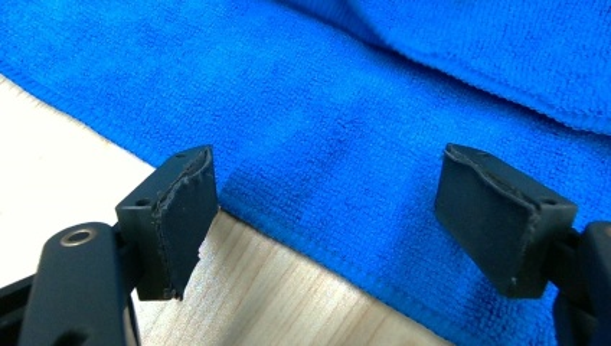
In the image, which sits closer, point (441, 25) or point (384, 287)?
point (384, 287)

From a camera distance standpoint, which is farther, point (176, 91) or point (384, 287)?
point (176, 91)

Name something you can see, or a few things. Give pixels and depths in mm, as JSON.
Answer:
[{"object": "blue fabric", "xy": [360, 108], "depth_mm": 117}]

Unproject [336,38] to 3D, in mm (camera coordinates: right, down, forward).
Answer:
(13, -56, 128)

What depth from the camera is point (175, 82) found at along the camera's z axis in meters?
0.122

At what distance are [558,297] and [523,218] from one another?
18 millimetres

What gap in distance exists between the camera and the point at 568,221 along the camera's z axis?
2.44 inches

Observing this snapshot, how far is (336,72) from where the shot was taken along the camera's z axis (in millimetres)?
123

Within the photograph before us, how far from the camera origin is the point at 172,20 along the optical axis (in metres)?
0.133

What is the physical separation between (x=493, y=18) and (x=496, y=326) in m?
0.115

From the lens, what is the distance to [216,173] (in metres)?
0.109

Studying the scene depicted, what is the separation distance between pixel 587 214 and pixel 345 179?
0.074 m

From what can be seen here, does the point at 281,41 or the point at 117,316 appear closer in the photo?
the point at 117,316

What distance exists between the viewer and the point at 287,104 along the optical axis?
4.66 inches

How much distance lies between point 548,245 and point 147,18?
16.0cm

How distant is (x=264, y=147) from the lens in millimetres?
112

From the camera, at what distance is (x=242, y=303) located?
95 mm

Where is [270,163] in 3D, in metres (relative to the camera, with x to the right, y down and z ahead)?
(-0.012, -0.003, 0.110)
